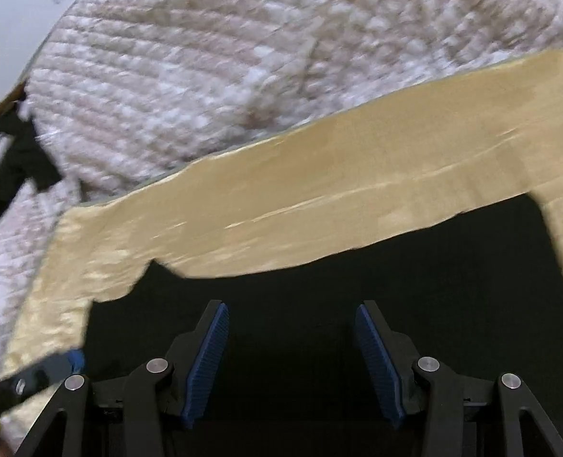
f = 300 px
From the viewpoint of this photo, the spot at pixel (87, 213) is 0.527 m away.
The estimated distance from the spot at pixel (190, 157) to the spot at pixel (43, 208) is 0.383 m.
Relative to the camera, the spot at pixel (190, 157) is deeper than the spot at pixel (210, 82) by 0.075 m.
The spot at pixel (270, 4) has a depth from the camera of 0.316 m.
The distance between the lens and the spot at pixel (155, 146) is 0.495 m.
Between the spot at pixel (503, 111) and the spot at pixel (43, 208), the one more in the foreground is the spot at pixel (503, 111).
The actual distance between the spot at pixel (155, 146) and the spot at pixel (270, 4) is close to 0.320 m.
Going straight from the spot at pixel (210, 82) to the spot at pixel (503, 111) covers 0.411 m.
